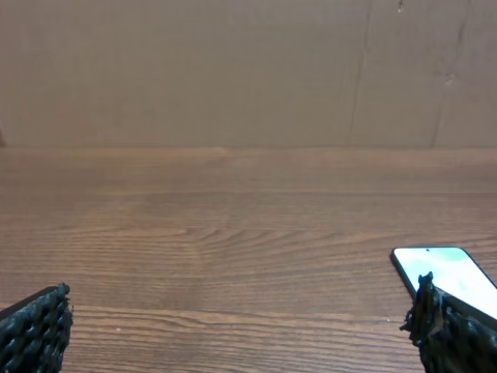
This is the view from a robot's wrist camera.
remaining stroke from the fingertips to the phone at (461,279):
17 centimetres
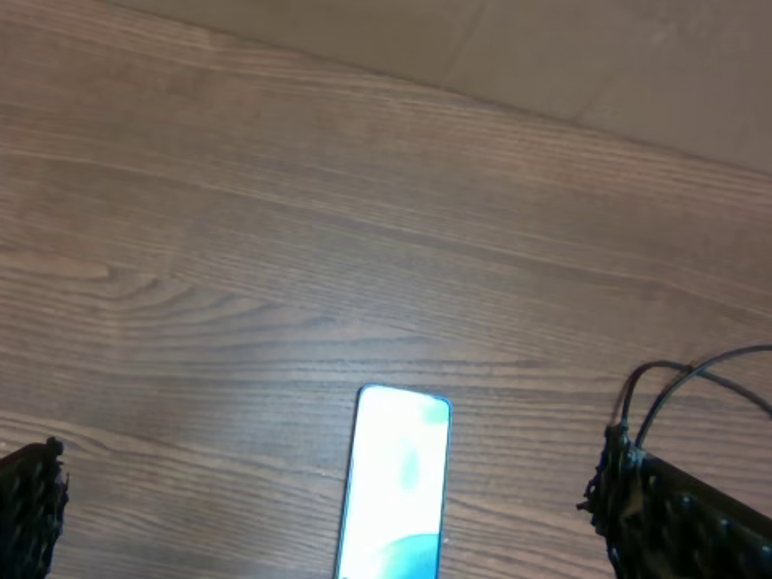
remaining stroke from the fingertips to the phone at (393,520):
20 centimetres
